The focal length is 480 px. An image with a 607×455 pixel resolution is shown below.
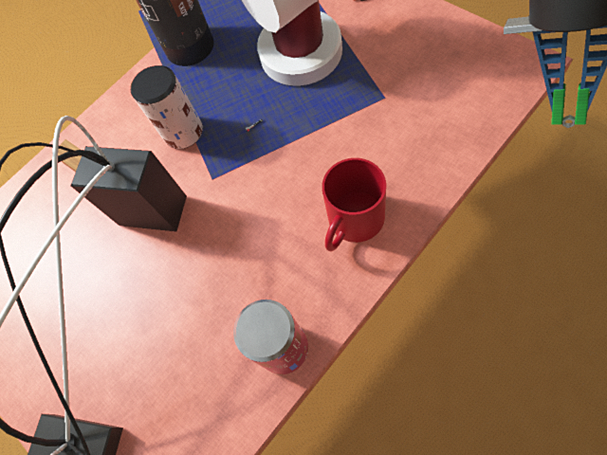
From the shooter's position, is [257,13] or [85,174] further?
[257,13]

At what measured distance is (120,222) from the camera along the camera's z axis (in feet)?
2.298

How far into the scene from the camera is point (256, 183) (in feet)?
2.348

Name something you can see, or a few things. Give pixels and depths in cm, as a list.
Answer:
- mug [354,195]: 68.1 cm
- can [166,106]: 66.3 cm

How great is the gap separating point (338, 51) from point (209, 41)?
0.227m

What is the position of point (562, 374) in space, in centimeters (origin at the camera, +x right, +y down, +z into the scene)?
(66.4, 37.8, 123.4)

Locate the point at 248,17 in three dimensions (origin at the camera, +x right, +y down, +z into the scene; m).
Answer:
(-0.097, -0.373, 0.851)

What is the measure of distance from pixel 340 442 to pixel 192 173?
2.808ft

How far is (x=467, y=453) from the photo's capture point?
1194 mm

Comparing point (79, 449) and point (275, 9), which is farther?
point (275, 9)

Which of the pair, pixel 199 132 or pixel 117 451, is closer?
pixel 117 451

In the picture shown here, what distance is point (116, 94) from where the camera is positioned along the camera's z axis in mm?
824

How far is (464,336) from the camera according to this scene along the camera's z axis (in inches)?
51.35

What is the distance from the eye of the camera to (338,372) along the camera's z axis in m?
1.311

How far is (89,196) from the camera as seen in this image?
625 millimetres

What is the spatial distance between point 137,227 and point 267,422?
0.337m

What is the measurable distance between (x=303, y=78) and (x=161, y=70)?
21.8cm

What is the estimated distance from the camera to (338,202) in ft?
2.233
